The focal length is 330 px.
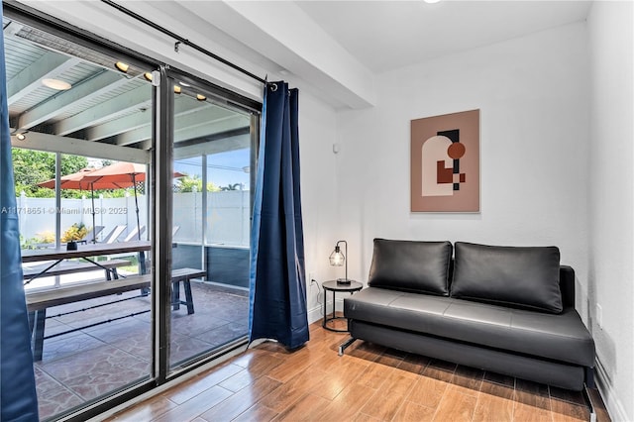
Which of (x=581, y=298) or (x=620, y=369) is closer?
(x=620, y=369)

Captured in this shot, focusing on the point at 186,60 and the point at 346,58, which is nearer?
the point at 186,60

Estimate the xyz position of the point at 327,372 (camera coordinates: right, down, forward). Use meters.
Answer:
(0.08, 1.20, 2.44)

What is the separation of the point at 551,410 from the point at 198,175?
9.18 feet

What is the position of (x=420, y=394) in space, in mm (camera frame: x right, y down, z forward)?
(680, 1207, 2158)

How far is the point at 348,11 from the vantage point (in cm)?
255

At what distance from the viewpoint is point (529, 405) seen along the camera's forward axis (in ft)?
6.63

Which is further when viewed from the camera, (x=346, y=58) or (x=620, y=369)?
(x=346, y=58)

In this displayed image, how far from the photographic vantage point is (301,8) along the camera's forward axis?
2.51 meters

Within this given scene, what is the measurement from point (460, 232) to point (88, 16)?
324cm

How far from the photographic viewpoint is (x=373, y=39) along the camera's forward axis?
116 inches

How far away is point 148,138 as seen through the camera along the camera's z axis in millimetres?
2201

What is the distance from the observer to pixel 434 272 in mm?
2943

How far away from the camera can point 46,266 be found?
1741 mm

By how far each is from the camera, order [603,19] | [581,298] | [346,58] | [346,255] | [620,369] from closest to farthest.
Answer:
1. [620,369]
2. [603,19]
3. [581,298]
4. [346,58]
5. [346,255]

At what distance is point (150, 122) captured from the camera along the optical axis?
220 centimetres

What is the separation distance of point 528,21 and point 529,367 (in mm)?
2658

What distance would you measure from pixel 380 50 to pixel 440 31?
0.56 metres

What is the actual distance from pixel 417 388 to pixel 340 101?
2816mm

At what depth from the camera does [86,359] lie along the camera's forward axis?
81.7 inches

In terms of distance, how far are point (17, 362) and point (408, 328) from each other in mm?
2289

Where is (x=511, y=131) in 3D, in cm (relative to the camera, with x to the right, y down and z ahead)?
(176, -72, 297)

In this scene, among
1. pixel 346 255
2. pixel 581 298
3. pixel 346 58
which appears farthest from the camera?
pixel 346 255
